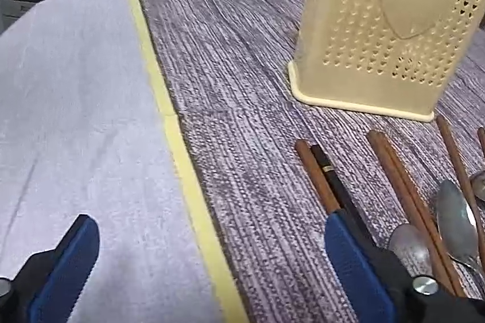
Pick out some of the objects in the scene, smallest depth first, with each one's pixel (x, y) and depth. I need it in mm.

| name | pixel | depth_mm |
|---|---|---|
| brown wooden chopstick | [415, 209] | 183 |
| black chopstick | [343, 196] | 192 |
| brown wooden chopstick | [319, 182] | 199 |

